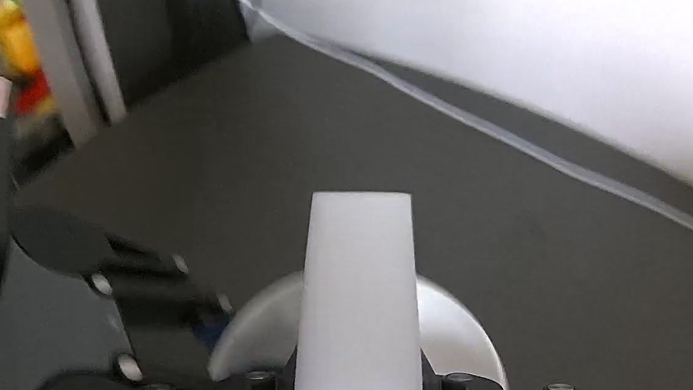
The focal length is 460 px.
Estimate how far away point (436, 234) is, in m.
0.281
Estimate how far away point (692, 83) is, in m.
0.278
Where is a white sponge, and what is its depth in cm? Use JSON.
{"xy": [359, 297], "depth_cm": 11.4}
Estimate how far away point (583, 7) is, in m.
0.298
